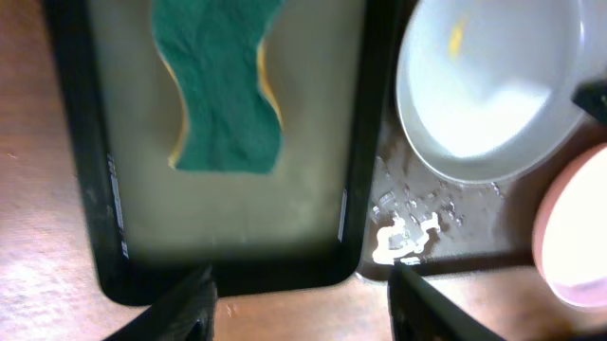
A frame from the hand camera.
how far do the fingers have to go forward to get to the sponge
11.8 cm
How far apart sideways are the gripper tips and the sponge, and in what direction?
5.4 cm left
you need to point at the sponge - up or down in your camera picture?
up
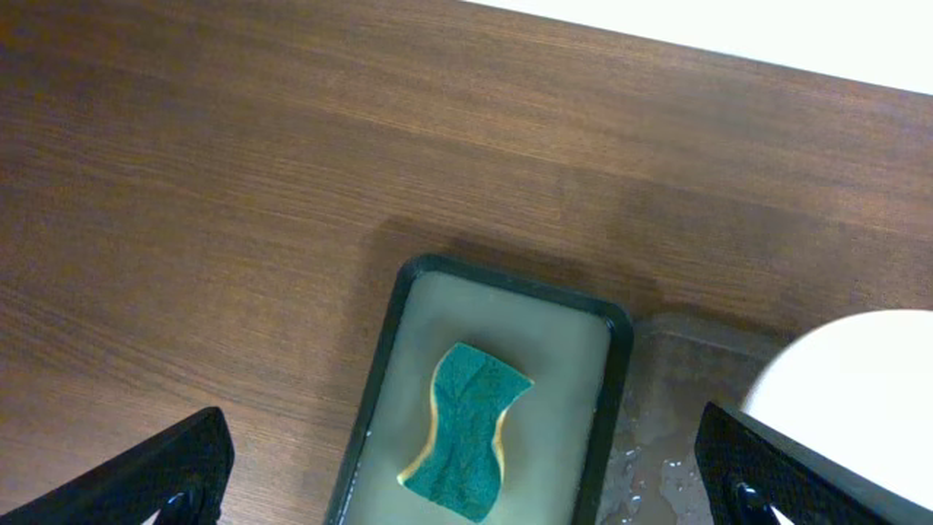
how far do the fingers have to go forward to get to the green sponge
17.3 cm
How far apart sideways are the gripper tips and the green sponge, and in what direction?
0.9 cm left
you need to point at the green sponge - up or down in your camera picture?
down
